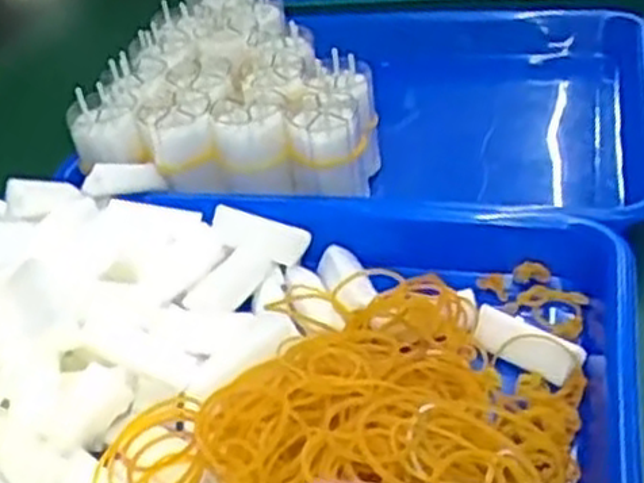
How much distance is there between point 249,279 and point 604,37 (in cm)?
34.9

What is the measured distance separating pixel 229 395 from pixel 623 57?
0.416 metres

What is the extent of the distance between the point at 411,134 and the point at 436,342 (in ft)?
0.782

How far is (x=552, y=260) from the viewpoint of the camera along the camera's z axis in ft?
1.415

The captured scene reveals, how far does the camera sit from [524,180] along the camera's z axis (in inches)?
20.22

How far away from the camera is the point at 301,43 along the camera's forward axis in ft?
1.805

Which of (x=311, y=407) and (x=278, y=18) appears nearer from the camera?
(x=311, y=407)

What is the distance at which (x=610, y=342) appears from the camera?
0.389 metres

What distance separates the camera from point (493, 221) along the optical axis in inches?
17.13

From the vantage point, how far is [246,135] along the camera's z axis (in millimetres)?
476

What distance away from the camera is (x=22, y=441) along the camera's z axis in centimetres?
33.8

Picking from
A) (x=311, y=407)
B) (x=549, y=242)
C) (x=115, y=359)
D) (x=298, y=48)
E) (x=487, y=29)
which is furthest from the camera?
(x=487, y=29)

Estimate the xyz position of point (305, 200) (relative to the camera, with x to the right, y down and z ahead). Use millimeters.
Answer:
(-8, -20, 458)

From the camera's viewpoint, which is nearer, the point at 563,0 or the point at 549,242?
the point at 549,242

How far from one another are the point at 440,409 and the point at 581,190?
0.731ft

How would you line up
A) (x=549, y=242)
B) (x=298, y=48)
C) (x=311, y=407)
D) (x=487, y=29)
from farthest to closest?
(x=487, y=29), (x=298, y=48), (x=549, y=242), (x=311, y=407)

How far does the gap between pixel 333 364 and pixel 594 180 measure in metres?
0.242

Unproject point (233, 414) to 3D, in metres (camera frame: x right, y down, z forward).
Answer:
(-0.032, 0.062, 0.334)

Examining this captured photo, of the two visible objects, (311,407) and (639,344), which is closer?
(311,407)

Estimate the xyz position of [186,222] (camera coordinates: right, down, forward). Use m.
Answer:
(-0.066, -0.009, 0.450)

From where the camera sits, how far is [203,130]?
0.482 meters

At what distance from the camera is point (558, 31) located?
0.648 m

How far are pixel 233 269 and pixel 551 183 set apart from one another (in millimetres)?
190
